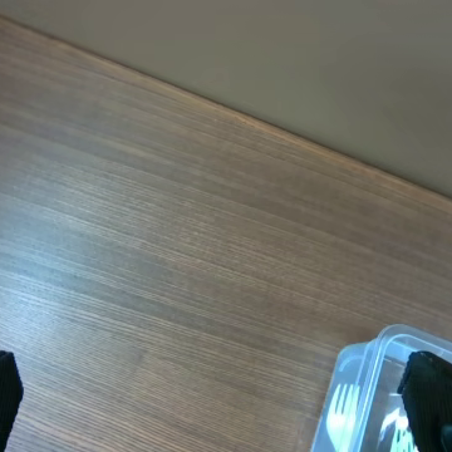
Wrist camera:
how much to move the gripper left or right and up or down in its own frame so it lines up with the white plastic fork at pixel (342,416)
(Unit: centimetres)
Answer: right 12.1cm; down 26.1cm
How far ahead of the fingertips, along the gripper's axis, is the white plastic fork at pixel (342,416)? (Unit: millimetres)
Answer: 198mm
